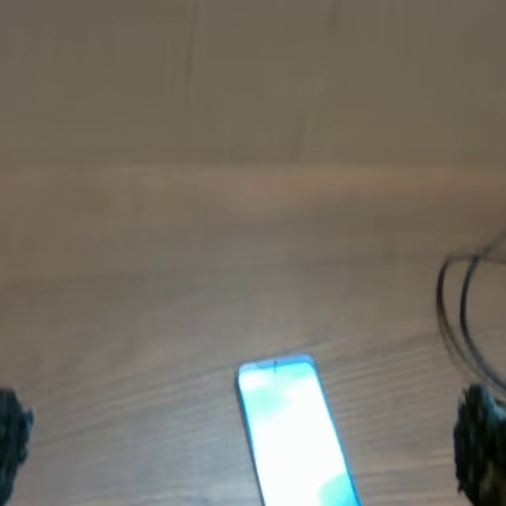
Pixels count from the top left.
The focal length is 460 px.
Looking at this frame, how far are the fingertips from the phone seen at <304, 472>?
Approximately 0.318m
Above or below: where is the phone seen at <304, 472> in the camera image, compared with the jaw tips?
Below
